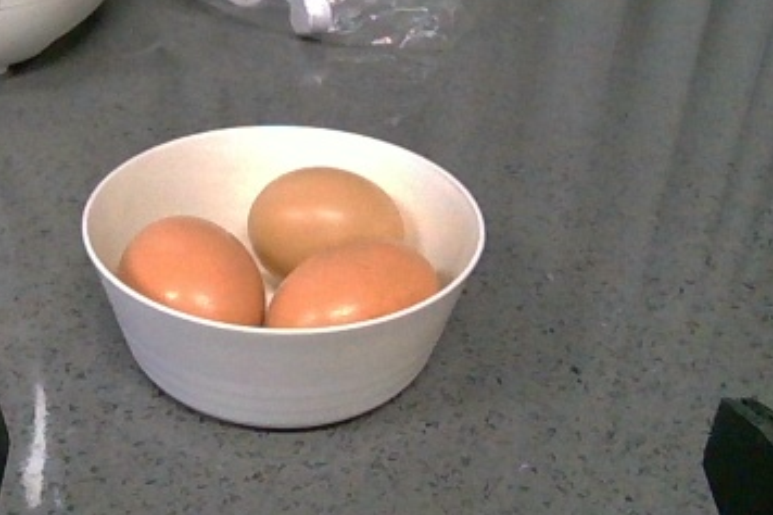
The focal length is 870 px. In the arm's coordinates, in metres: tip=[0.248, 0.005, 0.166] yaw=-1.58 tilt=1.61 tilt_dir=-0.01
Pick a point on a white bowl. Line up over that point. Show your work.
White bowl: pixel (248, 377)
Spot straight below the gripper: below the picture
Offset right in the picture ≈ -0.016 m
Offset up in the picture ≈ 0.101 m
Picture right, in the arm's axes = (cos(yaw), sin(yaw)) = (cos(-1.58), sin(-1.58)) = (-0.009, -1.000)
Picture up, in the arm's axes = (-sin(yaw), cos(yaw)) = (1.000, -0.009)
Move = offset right · picture right + offset up · picture up = -0.016 · (-0.009, -1.000) + 0.101 · (1.000, -0.009) = (0.101, 0.015) m
Goal = tip + move = (0.248, 0.005) + (0.101, 0.015) = (0.349, 0.020) m
Length of the move = √(0.101² + 0.015²) = 0.102 m
Already lined up (within 0.02 m)? 0.102 ≥ 0.02, so no
